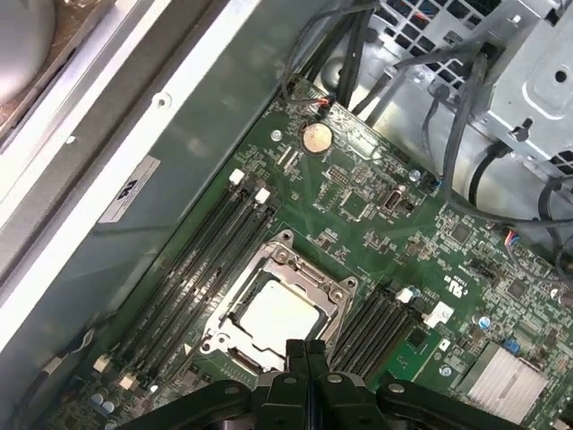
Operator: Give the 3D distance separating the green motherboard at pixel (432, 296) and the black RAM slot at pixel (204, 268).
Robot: around 16.1 centimetres
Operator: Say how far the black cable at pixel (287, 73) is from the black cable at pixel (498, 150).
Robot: around 16.3 centimetres
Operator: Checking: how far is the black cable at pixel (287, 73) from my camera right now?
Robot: around 22.8 centimetres
